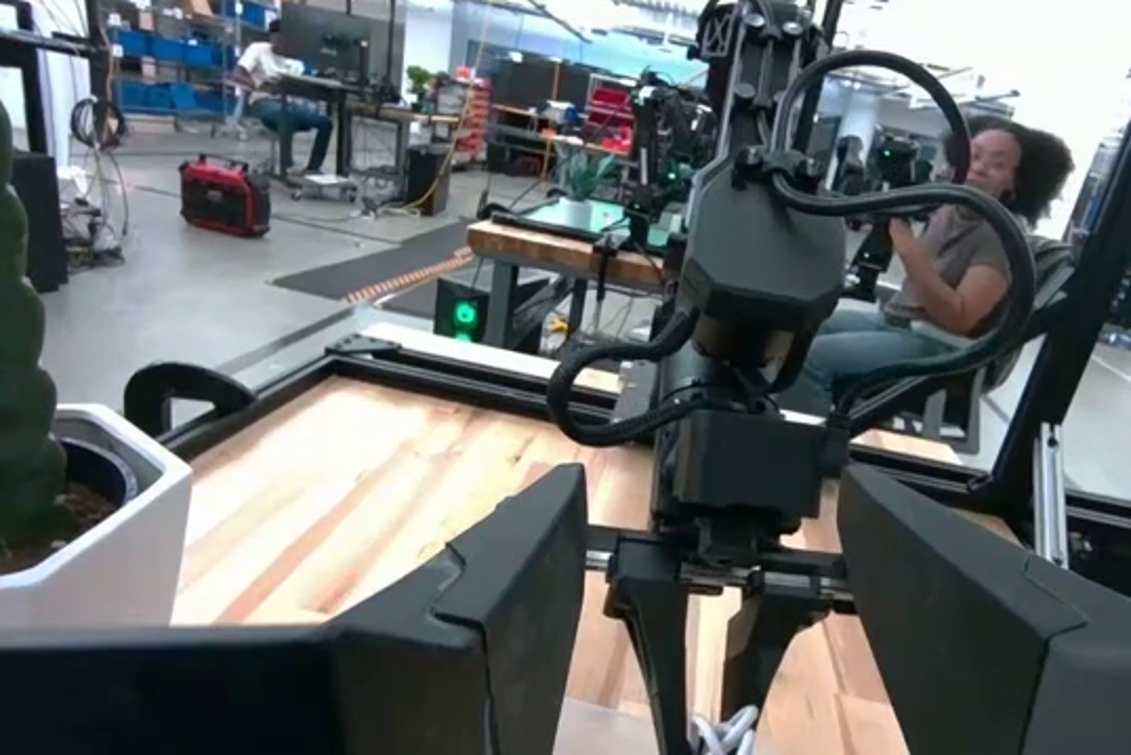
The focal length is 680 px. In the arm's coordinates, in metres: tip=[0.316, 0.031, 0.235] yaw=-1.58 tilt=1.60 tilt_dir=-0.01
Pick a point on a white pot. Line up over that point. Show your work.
White pot: at (106, 583)
Where the gripper would land: below the image
Error right in the image ≈ -0.197 m
Error up in the image ≈ 0.115 m
Image right, in the arm's axes = (cos(yaw), sin(yaw)) = (cos(-1.58), sin(-1.58)) = (-0.009, -1.000)
Image up, in the arm's axes = (-sin(yaw), cos(yaw)) = (1.000, -0.009)
Move = error right × image right + error up × image up = -0.197 × (-0.009, -1.000) + 0.115 × (1.000, -0.009) = (0.117, 0.196) m
Goal = tip + move = (0.316, 0.031) + (0.117, 0.196) = (0.433, 0.227) m
Length of the move = √(0.117² + 0.196²) = 0.228 m
Lined up before moving (within 0.02 m)? 0.228 ≥ 0.02, so no
